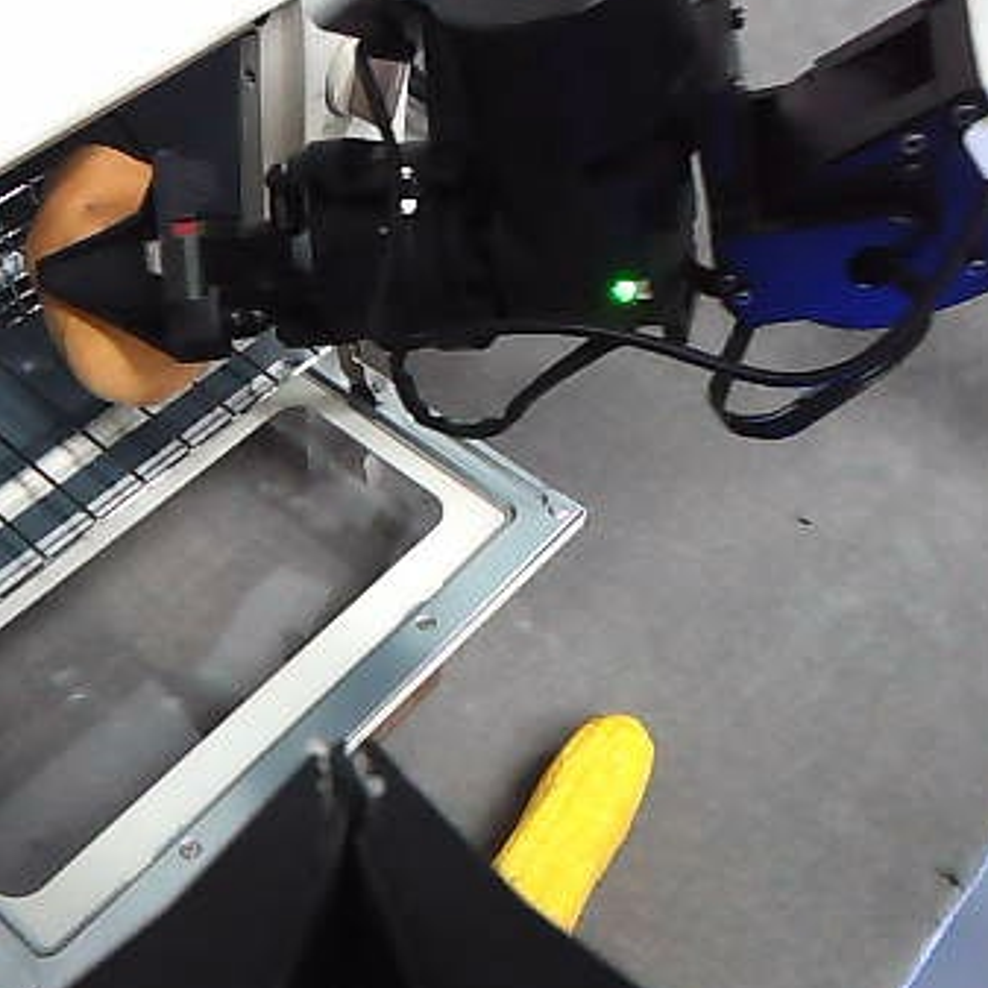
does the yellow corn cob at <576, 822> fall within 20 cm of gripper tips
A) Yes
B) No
B) No
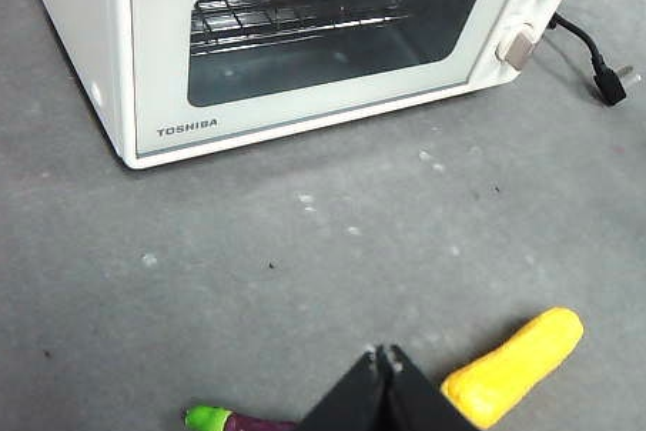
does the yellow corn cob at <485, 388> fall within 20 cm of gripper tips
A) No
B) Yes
A) No
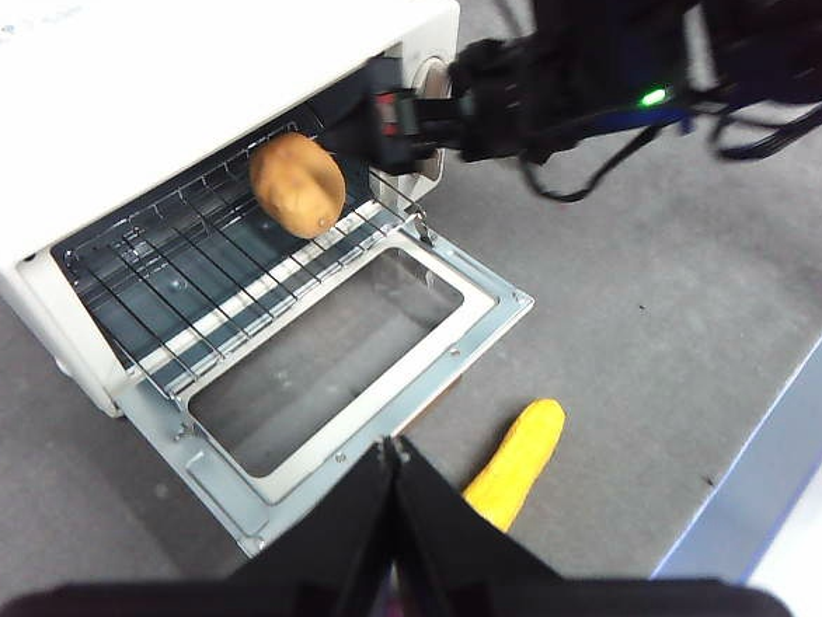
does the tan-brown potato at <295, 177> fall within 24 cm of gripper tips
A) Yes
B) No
B) No
